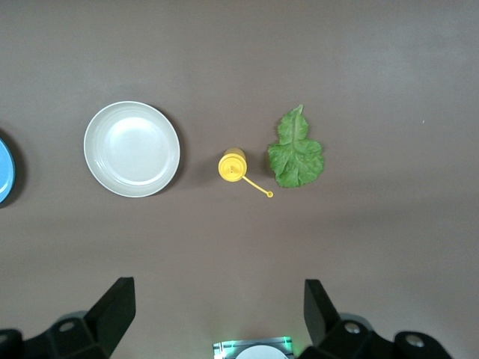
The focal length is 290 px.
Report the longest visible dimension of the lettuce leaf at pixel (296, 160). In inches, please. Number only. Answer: 5.6
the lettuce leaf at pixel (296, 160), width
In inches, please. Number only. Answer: 3.9
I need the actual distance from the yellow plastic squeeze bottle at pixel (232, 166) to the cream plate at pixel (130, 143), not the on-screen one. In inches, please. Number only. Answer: 10.4
